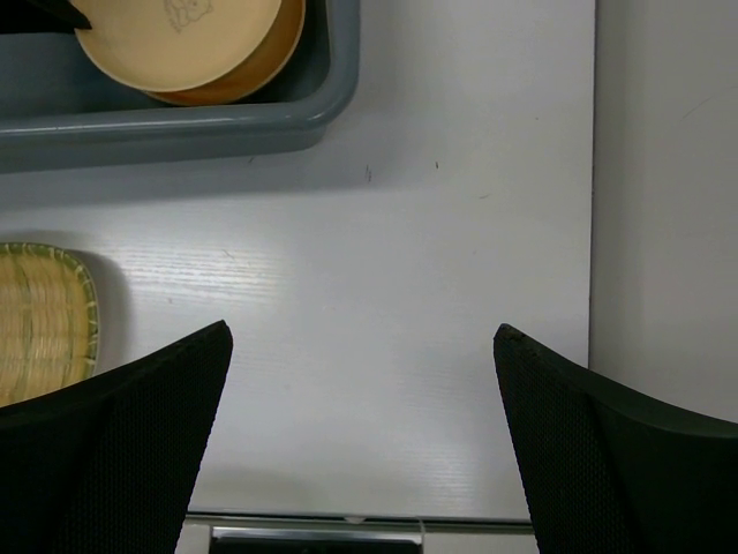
- real distance the surface at (590, 471) to the surface at (623, 324): 42.3 cm
- viewer distance to the surface at (132, 200): 44.3 cm
- more distant of the surface at (654, 364) / the surface at (590, 471): the surface at (654, 364)
- the surface at (558, 35) camera depth: 47.9 cm
- Euclidean distance the surface at (132, 200) to the surface at (248, 367): 20.1 cm
- the surface at (623, 324) distance from lens: 45.0 cm
